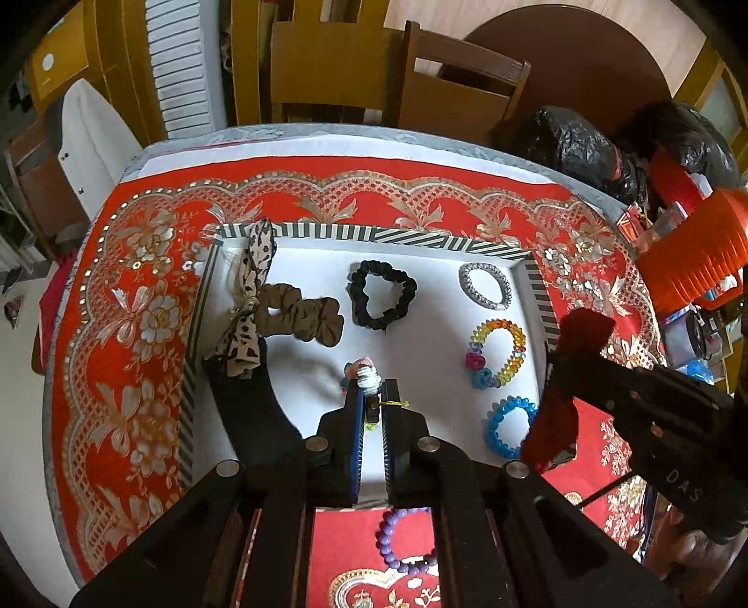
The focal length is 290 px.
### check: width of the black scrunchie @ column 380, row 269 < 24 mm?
No.

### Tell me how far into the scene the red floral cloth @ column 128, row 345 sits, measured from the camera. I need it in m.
Approximately 0.199 m.

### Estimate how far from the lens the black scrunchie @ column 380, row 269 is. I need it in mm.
Roughly 264 mm from the viewpoint.

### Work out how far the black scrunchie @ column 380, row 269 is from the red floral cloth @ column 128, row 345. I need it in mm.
The distance is about 259 mm.

